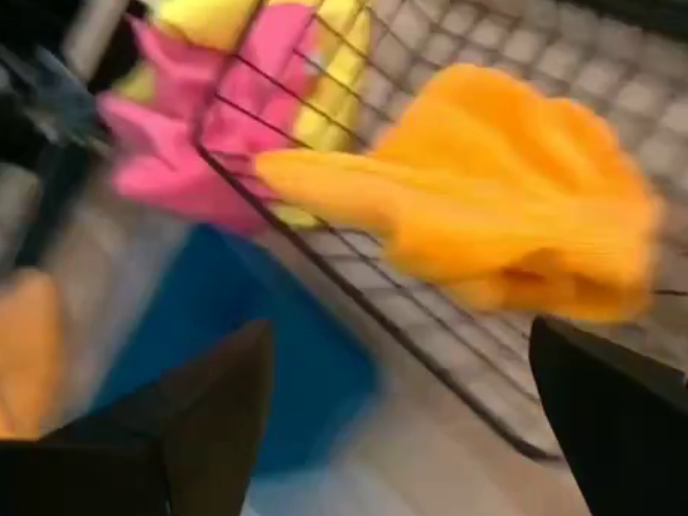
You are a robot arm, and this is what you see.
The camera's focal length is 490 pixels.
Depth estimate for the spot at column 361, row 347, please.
The spot at column 361, row 347 lies at roughly 36.3 centimetres from the camera.
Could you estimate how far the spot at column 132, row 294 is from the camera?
The depth of the spot at column 132, row 294 is 52.2 centimetres.
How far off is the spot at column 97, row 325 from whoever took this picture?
Along the camera's viewing axis, the spot at column 97, row 325 is 54.5 centimetres out.
